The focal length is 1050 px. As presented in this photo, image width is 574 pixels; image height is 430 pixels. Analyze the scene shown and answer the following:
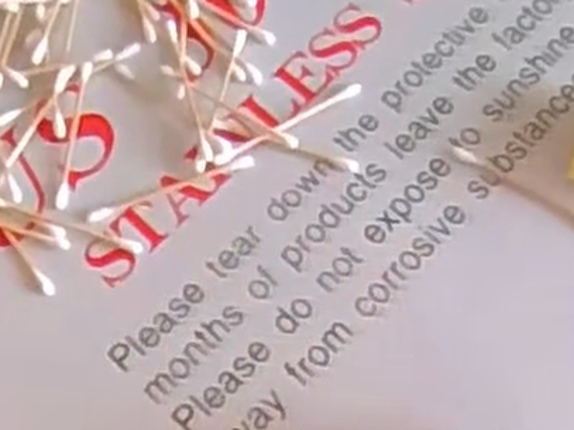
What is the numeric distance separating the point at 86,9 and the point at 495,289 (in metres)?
0.226

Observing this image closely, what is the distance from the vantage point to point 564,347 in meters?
0.397

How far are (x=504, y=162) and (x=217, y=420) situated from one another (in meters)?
0.157

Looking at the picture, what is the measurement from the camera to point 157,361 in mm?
414

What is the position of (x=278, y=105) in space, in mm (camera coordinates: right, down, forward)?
(-4, -48, 457)

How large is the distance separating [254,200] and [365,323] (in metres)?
0.071

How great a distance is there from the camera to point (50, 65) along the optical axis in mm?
470

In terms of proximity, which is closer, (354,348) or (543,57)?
(354,348)

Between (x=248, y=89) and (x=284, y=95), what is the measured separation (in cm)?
1.6

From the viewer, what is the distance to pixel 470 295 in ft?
1.354

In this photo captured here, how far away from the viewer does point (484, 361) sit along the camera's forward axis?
401mm

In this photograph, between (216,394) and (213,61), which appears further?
(213,61)

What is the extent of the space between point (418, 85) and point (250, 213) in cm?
9.3

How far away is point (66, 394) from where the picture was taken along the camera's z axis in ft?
1.355

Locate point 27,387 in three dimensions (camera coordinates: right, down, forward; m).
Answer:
(-0.101, 0.067, 0.417)

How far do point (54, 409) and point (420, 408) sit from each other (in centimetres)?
14.1

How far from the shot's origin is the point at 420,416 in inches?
15.56

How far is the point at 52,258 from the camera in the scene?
43.6cm

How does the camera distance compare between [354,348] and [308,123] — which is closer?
[354,348]

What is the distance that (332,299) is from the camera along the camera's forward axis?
1.372ft

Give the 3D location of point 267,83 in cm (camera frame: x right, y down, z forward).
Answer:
(-0.9, -5.7, 46.2)
